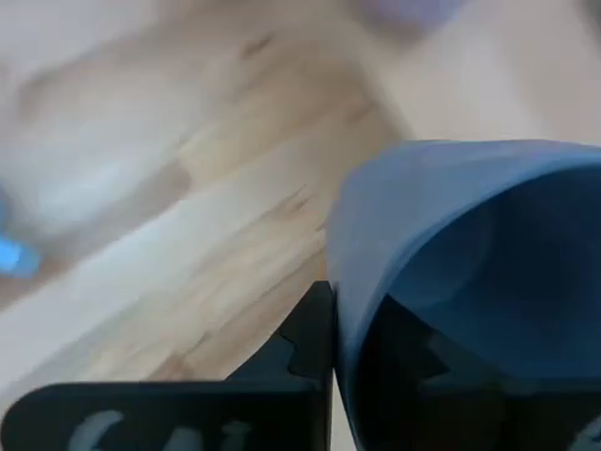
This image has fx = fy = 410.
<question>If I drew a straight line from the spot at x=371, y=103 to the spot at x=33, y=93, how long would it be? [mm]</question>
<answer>Roughly 281 millimeters in a straight line.</answer>
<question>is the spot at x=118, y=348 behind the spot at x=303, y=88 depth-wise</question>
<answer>nope</answer>
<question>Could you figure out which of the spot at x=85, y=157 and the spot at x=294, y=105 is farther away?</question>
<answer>The spot at x=294, y=105 is the more distant one.</answer>
